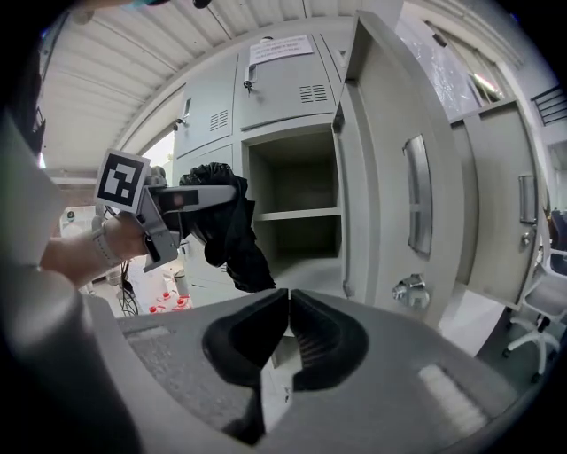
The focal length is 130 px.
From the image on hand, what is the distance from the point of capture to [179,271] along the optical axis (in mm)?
1201

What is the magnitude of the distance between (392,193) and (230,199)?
0.688 ft

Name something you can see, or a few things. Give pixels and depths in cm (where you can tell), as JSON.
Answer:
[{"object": "handle", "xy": [417, 196]}, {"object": "shelf", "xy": [298, 215], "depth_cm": 38.6}]

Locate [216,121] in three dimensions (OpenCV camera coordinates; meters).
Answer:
(-0.219, -0.328, 0.332)

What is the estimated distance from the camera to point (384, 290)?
0.468 ft

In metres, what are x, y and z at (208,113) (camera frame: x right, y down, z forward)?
(-0.259, -0.372, 0.335)

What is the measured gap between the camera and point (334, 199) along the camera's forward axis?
1.846ft

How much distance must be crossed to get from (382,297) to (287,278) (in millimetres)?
297

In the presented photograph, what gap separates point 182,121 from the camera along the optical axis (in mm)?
345

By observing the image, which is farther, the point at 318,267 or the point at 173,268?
the point at 173,268

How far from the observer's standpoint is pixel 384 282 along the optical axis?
0.481 feet

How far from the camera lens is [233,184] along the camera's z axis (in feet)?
0.639

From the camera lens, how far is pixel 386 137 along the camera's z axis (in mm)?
109

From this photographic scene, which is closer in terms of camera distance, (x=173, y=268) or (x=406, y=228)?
(x=406, y=228)

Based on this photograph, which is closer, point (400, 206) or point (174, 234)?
point (400, 206)

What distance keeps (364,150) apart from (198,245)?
1.635 feet

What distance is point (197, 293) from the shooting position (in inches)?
16.73

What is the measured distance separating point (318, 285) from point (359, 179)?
0.291 meters
